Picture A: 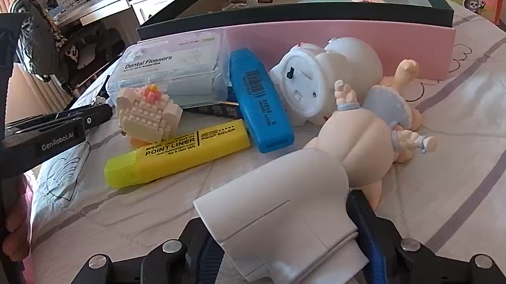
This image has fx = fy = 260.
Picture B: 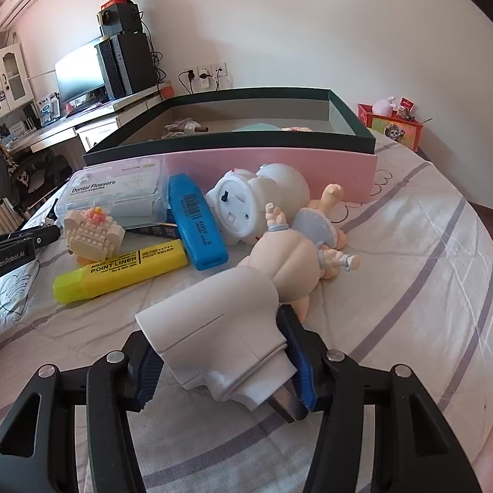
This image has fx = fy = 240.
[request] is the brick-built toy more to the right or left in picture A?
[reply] left
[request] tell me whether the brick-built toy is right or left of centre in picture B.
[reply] left
